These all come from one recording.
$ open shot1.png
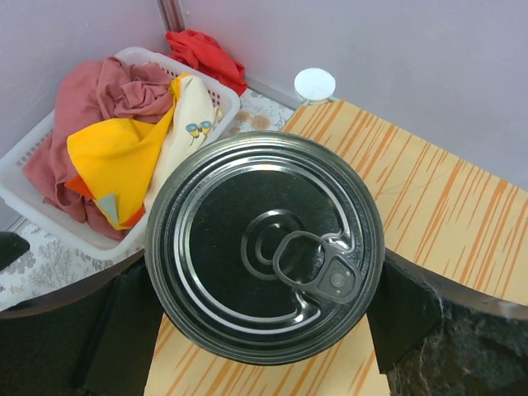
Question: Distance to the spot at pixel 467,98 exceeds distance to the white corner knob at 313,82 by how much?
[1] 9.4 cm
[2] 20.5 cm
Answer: [2]

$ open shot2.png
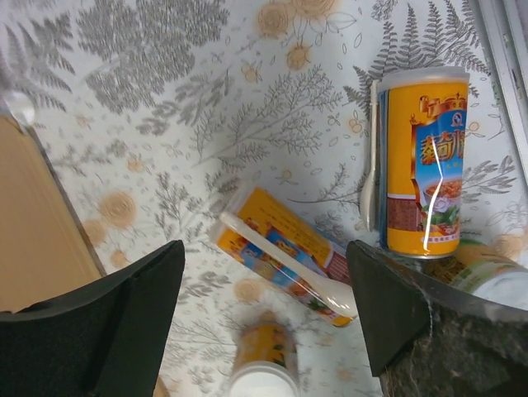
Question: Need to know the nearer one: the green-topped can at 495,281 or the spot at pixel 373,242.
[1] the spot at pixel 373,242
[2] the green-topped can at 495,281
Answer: [2]

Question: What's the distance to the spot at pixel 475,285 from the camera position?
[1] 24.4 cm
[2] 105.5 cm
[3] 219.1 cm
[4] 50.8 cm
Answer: [1]

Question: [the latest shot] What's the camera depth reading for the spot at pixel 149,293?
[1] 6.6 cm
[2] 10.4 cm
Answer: [2]

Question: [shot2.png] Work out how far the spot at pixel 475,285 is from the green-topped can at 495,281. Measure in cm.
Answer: 1.3 cm

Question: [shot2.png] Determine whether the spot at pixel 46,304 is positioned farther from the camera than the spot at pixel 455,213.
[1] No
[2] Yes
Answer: [1]

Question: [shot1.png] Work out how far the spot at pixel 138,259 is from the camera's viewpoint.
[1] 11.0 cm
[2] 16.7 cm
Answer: [1]

